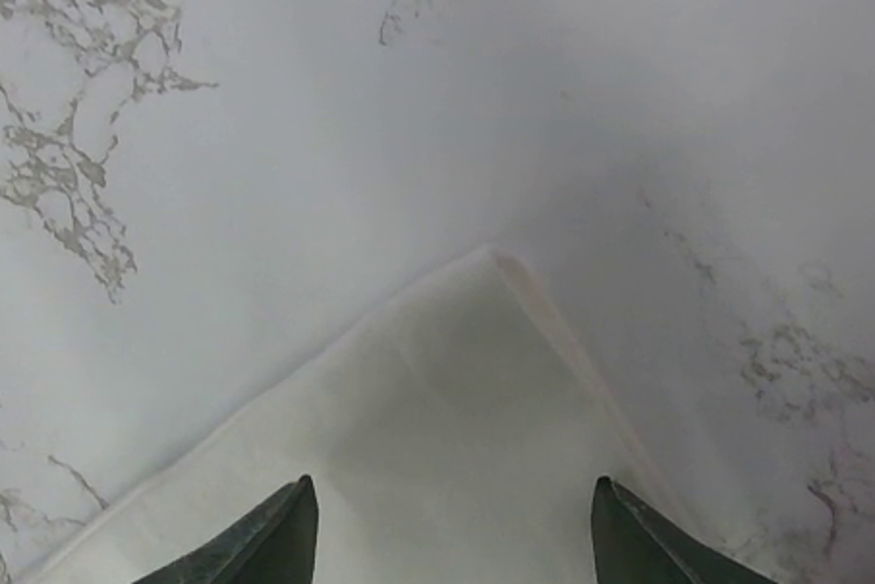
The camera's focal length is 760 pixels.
Operator: How much distance separates the camera from the white cloth near (454, 430)? Tell me briefly.
Robot: Around 0.16m.
